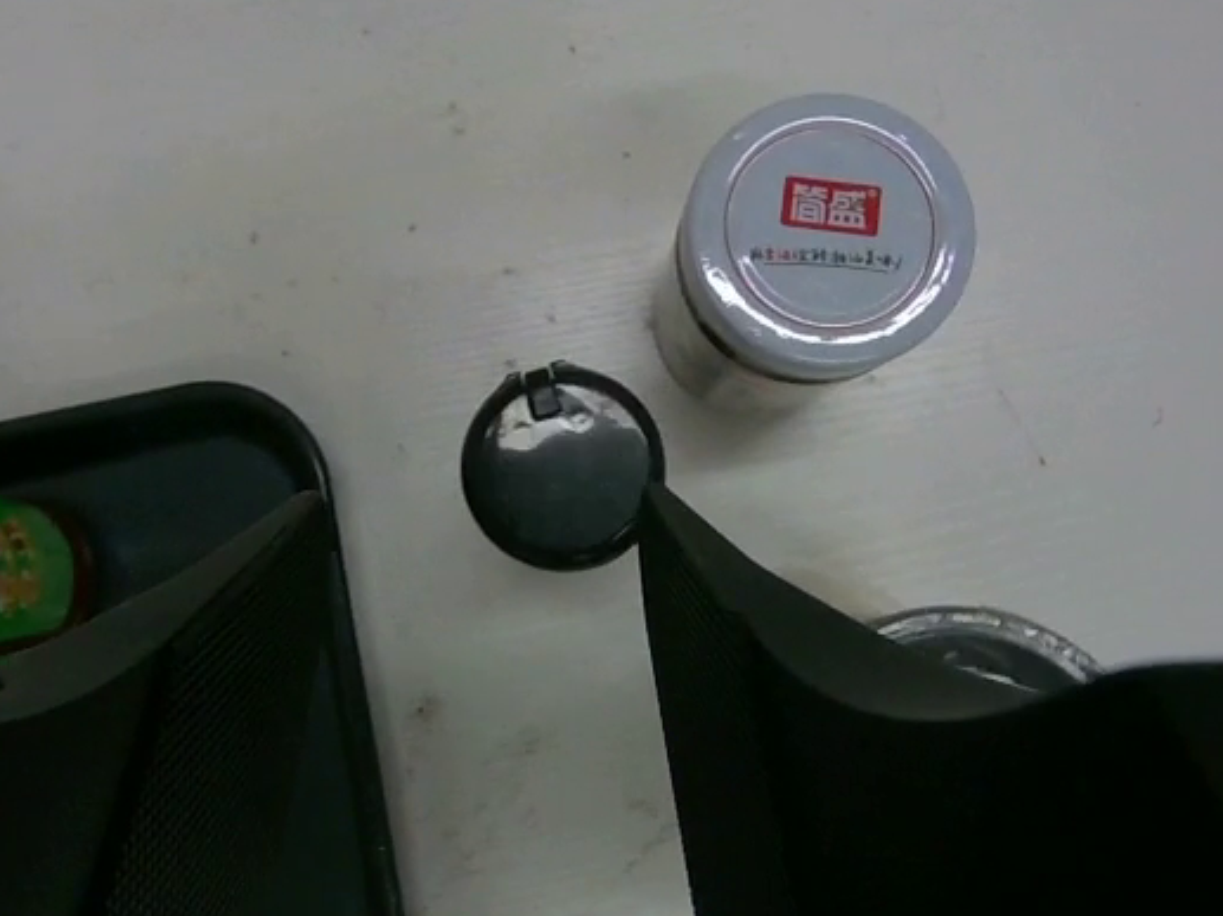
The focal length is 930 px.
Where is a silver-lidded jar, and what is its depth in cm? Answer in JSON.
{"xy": [826, 237], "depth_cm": 19.9}
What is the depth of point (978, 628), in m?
0.154
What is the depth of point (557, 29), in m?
0.310
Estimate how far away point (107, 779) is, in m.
0.070
